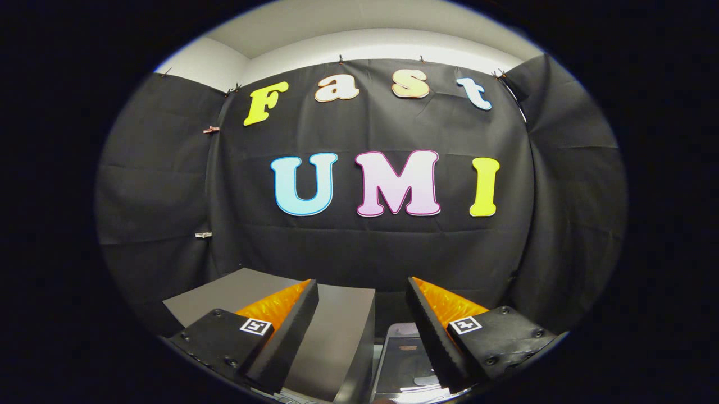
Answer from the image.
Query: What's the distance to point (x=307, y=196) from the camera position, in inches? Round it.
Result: approx. 33 inches
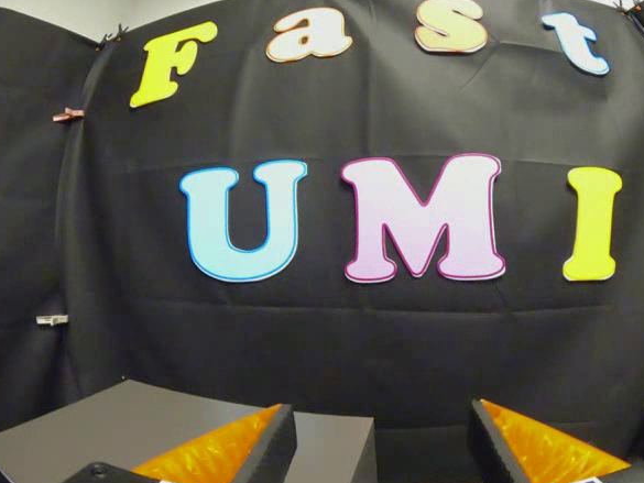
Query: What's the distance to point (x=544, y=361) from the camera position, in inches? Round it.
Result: approx. 27 inches
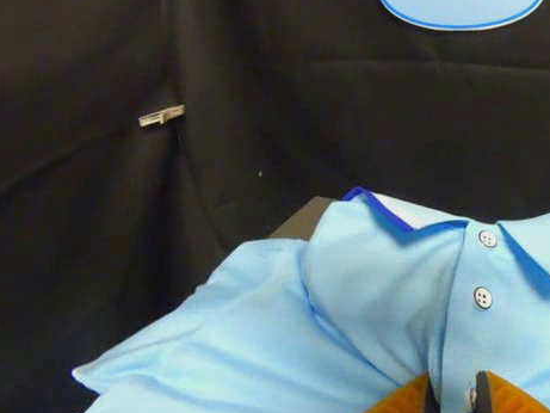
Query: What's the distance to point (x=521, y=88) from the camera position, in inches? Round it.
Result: approx. 23 inches
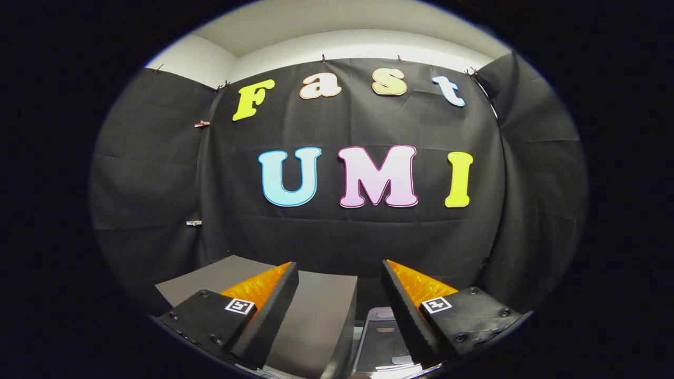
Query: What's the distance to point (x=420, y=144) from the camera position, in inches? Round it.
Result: approx. 28 inches
